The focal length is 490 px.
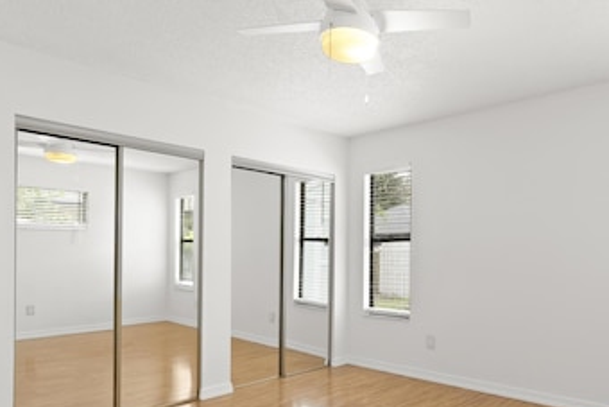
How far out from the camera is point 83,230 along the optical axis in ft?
13.3

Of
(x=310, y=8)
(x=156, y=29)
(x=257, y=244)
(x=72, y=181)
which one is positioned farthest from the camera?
(x=257, y=244)

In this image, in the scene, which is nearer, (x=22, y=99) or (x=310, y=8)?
(x=310, y=8)

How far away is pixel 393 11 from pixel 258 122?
8.82ft

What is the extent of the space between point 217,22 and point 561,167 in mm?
2755

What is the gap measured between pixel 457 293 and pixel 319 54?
8.13 feet

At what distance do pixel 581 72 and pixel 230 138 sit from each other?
3.00 metres

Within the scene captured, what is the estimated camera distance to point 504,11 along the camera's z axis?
2675mm

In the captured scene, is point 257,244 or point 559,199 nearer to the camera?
point 559,199

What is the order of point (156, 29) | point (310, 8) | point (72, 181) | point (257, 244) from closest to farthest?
point (310, 8) → point (156, 29) → point (72, 181) → point (257, 244)

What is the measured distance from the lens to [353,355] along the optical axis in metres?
5.37

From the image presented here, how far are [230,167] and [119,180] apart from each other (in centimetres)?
92

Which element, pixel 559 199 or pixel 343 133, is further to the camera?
pixel 343 133

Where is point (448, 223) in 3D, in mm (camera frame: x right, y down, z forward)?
(1419, 191, 4588)

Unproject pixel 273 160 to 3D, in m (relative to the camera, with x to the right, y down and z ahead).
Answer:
(-0.25, -0.40, 5.01)

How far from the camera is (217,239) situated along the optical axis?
4.53 metres

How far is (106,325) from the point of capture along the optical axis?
4052 mm

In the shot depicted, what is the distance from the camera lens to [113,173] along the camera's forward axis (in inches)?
163

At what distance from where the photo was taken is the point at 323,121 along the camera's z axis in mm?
5069

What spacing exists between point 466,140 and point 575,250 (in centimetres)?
149

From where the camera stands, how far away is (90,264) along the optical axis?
4.07 meters

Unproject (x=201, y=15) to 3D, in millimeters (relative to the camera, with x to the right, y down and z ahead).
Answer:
(-537, -1051, 3099)

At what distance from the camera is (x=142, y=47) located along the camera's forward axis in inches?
143
